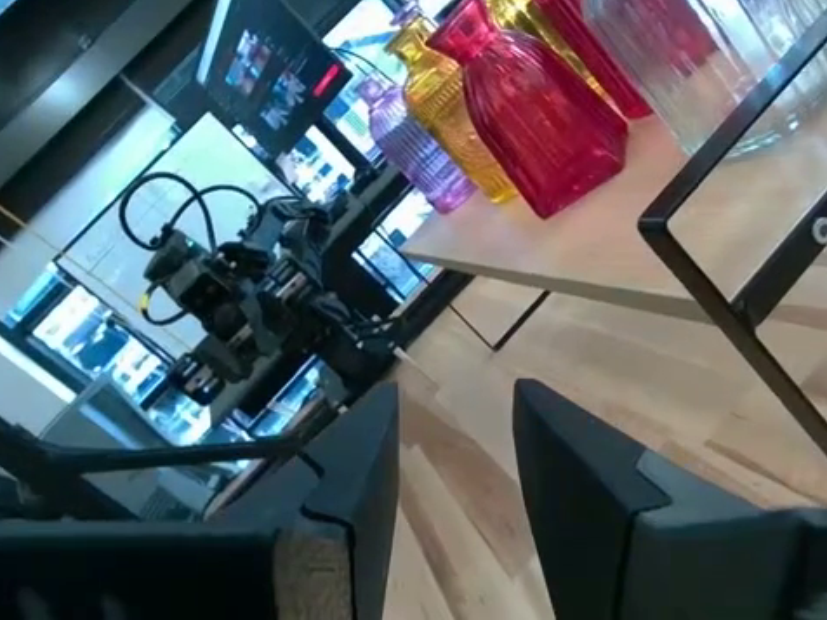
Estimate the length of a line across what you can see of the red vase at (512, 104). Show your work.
Physical size ≈ 5.2 cm
Opposite edges: (477, 130), (567, 66)
Apparent size = √((567 - 477)² + (130 - 66)²) = 110 px
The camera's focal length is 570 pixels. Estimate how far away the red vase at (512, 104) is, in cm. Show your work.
Distance from the camera = focal length · physical size / apparent size = 570 · 5.2 / 110 = 26.9 cm
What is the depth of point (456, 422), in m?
0.533
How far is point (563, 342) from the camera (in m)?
0.494
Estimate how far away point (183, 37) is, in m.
3.213
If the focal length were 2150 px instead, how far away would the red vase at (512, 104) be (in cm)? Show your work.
Distance from the camera = focal length · physical size / apparent size = 2150 · 5.2 / 110 = 101.6 cm
